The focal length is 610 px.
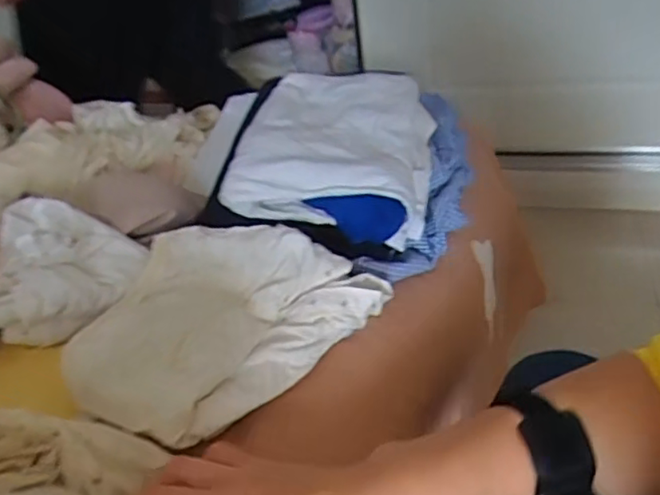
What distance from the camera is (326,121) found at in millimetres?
603

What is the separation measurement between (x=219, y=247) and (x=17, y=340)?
0.178 metres

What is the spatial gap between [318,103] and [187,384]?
0.360 meters

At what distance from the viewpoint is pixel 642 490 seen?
36.4cm

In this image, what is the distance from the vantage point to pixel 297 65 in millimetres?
1621

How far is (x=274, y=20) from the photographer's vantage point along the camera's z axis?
60.15 inches

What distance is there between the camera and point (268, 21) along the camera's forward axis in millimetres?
1531

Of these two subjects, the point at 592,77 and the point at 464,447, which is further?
the point at 592,77

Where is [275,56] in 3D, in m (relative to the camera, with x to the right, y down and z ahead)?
(-0.142, -0.501, 1.589)

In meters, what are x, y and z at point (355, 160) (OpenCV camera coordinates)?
(0.022, -0.076, 0.528)

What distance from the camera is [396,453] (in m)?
0.338

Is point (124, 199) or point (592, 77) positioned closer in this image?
point (124, 199)

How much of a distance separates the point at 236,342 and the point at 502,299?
490 millimetres

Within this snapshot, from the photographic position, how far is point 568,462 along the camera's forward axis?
32.8cm

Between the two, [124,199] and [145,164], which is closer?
[124,199]

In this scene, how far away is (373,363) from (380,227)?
11.8cm

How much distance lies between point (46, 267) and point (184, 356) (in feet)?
0.535

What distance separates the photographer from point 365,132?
0.592 meters

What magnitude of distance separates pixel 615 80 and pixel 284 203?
101.5 cm

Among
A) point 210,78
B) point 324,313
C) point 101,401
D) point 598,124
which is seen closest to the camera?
point 101,401

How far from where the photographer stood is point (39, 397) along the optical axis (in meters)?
0.489

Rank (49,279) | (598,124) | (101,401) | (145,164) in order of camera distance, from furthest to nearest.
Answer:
(598,124), (145,164), (49,279), (101,401)

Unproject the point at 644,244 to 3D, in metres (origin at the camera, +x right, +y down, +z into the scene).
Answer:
(0.752, -0.007, 1.434)
